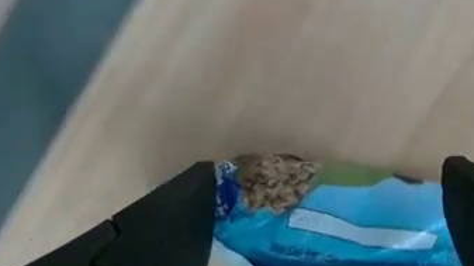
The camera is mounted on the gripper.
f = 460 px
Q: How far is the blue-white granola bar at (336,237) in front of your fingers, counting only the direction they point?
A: 0.008 m
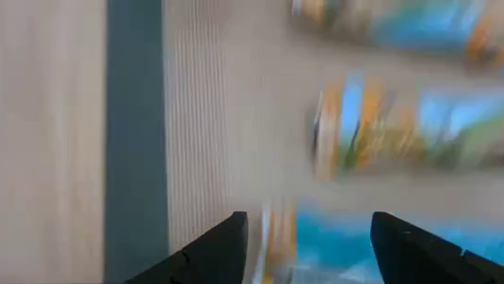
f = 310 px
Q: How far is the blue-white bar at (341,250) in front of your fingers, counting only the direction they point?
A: 0.019 m
